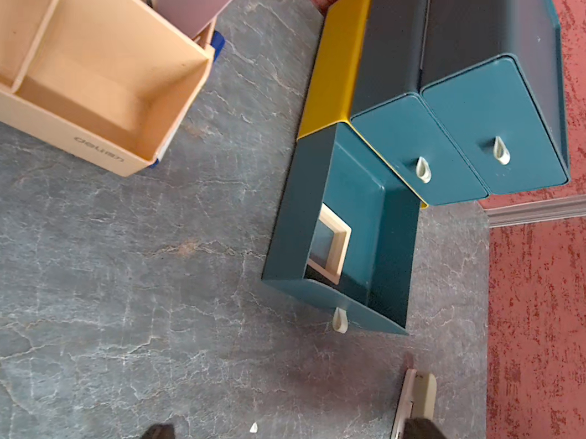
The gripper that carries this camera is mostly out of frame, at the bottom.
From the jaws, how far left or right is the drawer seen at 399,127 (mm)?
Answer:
106 mm to the right
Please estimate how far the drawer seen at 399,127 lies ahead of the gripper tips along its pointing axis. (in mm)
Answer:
302 mm
